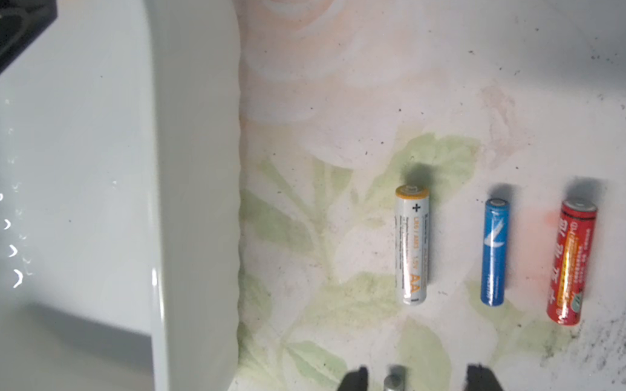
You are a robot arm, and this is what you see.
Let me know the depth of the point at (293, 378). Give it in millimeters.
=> Looks like 236 mm.
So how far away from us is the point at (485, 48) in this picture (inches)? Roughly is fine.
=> Depth: 6 in.
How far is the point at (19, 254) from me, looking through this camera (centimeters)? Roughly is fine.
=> It's about 27 cm away.
